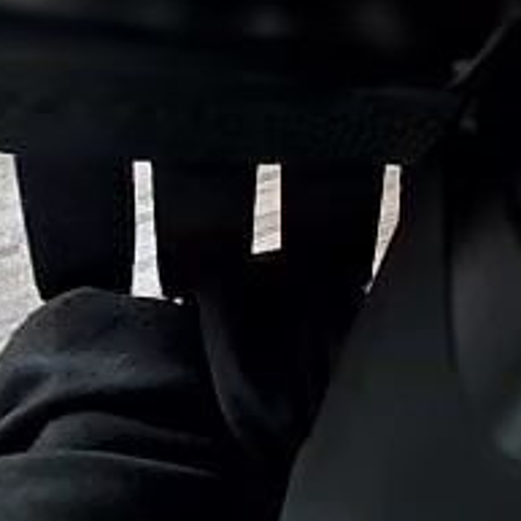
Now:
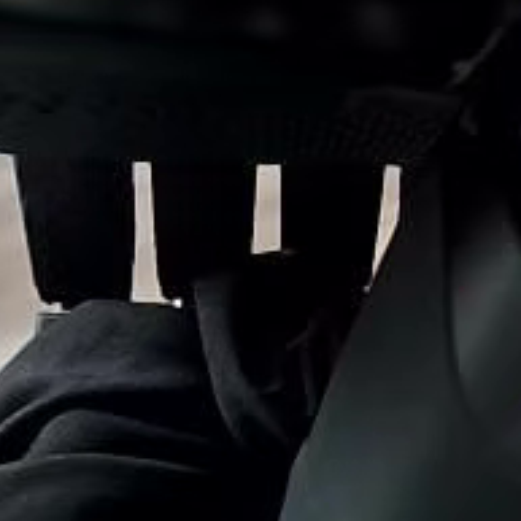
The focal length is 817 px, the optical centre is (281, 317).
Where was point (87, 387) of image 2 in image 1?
on the gripper
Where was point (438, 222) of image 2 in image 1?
on the gripper
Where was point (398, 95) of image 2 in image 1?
on the gripper
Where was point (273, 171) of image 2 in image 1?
on the gripper
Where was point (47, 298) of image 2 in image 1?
on the gripper
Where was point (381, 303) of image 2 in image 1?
on the gripper
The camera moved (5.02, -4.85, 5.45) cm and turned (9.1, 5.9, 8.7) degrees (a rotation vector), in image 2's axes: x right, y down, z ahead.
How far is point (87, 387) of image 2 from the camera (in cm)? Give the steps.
In image 1: it moves with the camera, so can't triangulate
Depth by eye ≈ 11.2 cm
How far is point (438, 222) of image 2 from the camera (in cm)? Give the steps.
In image 1: it moves with the camera, so can't triangulate
Depth by eye ≈ 6.1 cm
